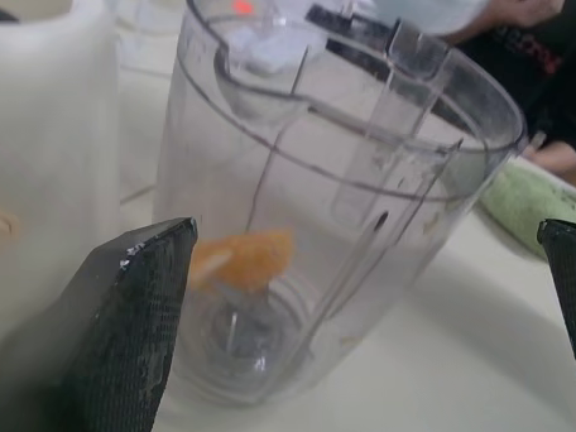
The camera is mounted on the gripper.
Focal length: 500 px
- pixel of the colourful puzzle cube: Not in this picture.
- the orange segment distance from viewpoint: 6.6 inches.
